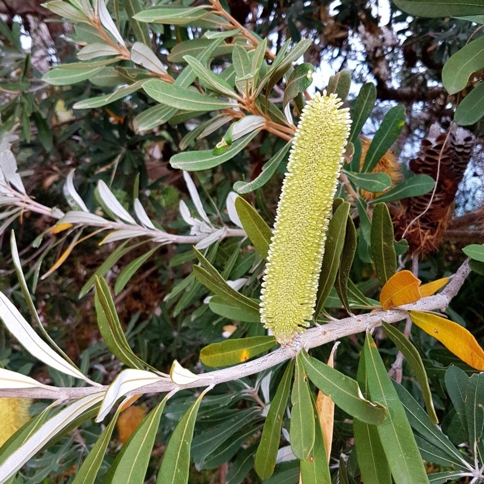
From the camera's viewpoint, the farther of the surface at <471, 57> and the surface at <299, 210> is the surface at <471, 57>.
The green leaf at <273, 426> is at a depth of 279 millimeters.
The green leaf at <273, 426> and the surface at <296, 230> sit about 110 millimeters from each other.
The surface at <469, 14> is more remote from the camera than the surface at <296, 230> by 46 millimeters.
